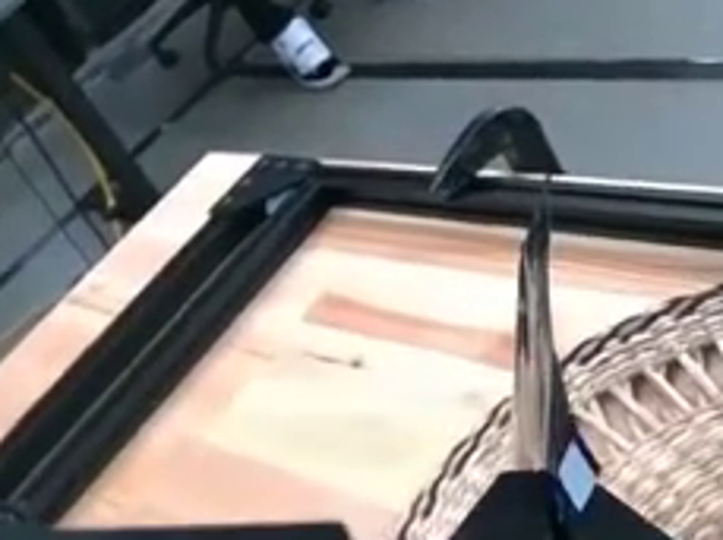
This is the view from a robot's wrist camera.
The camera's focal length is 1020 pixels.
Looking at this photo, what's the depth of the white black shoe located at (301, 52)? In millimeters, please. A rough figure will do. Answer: Roughly 2958 mm from the viewpoint.
